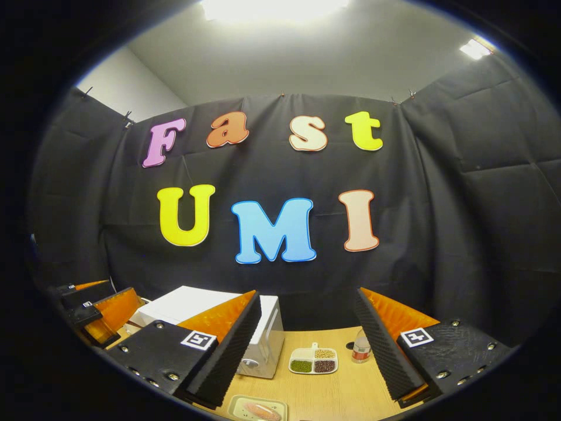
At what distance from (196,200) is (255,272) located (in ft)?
1.440

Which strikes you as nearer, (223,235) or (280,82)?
(223,235)

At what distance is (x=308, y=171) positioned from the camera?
0.759 metres

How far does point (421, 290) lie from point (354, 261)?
0.338 m

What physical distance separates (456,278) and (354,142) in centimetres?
75.8

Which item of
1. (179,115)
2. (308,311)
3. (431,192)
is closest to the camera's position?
(431,192)

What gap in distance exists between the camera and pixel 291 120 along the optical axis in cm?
79.6

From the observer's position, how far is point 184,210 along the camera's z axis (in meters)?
0.779

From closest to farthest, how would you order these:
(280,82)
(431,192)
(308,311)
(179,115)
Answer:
(431,192) → (308,311) → (179,115) → (280,82)

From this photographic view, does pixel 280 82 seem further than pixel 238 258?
Yes

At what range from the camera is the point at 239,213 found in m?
0.768

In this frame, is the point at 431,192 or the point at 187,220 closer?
the point at 431,192

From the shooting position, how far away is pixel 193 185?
79.1cm

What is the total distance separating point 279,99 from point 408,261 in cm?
108.0

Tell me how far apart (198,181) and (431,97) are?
3.659ft

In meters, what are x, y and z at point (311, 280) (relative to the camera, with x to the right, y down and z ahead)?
(0.119, 0.324, 0.706)

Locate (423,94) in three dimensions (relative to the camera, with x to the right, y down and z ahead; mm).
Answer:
(601, -600, 478)

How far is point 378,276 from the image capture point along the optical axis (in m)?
0.650

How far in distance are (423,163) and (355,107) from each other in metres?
0.483

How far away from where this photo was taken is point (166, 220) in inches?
30.49

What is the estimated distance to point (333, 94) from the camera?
0.802 meters

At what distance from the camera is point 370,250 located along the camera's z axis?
0.682 metres

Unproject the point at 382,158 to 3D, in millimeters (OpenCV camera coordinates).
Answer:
(445, -270, 711)
